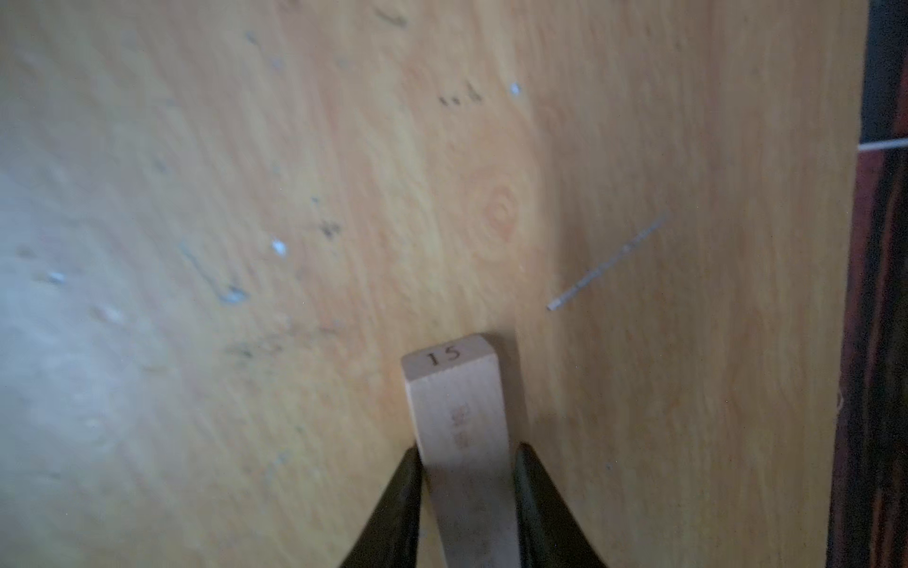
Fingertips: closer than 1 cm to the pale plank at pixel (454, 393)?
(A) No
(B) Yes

A

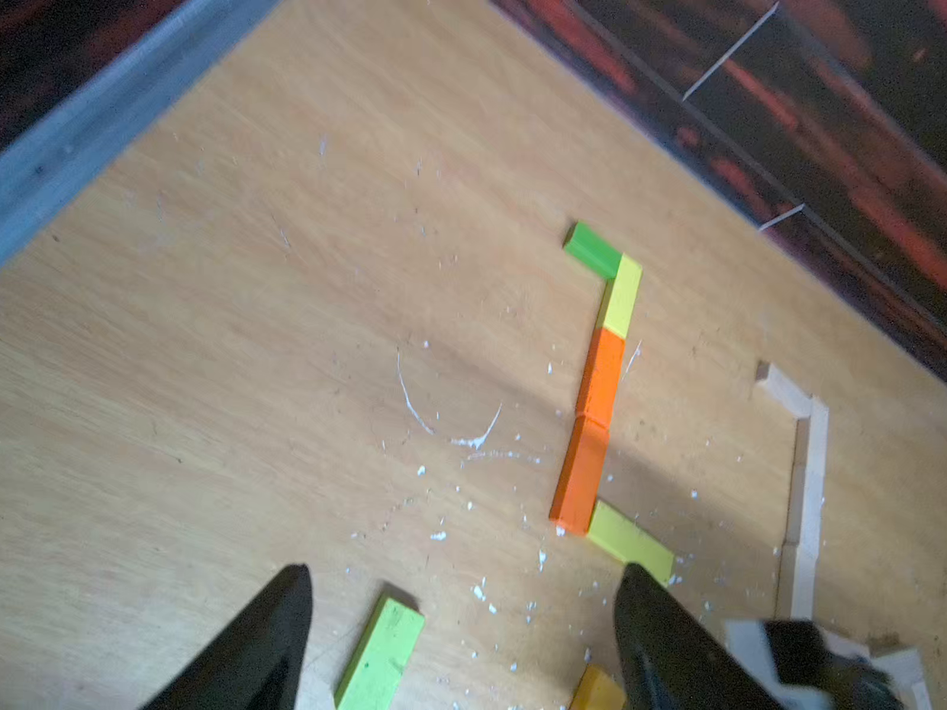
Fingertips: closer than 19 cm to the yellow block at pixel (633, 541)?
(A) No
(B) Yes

A

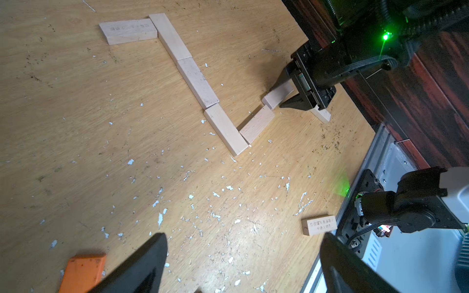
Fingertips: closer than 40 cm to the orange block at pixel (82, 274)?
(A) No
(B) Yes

B

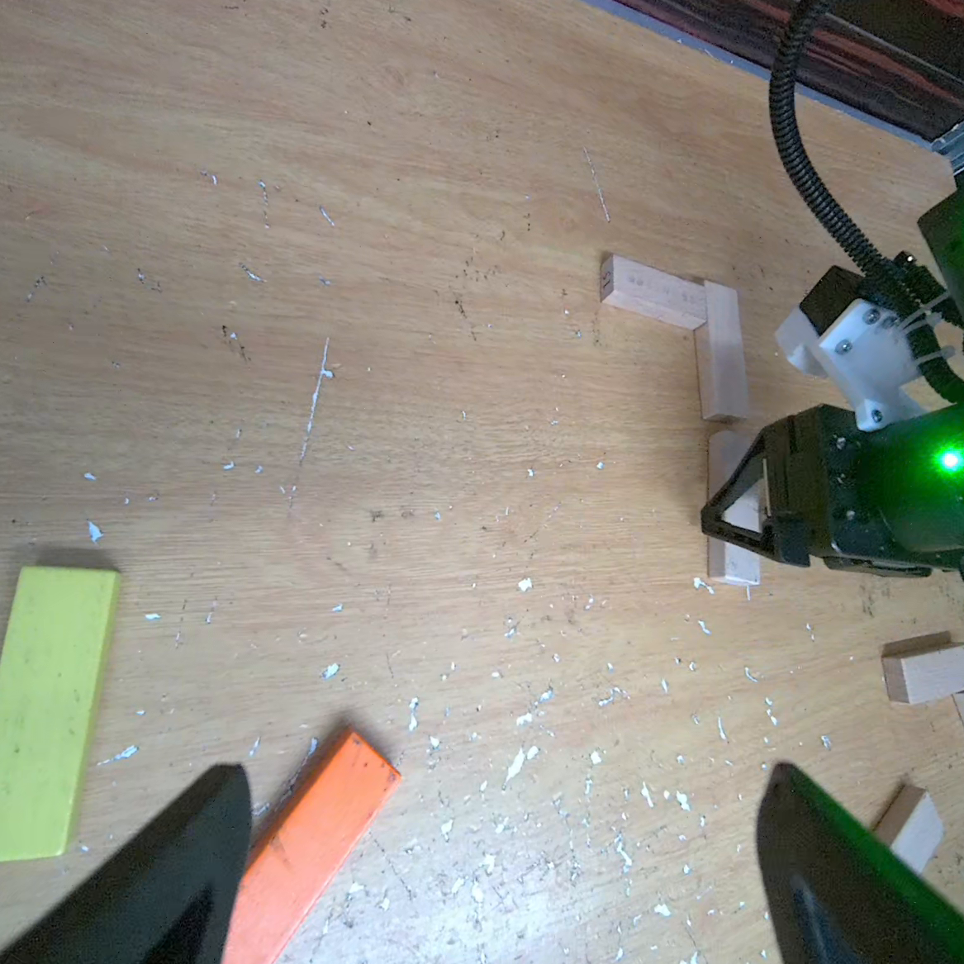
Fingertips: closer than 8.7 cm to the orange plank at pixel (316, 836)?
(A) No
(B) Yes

A

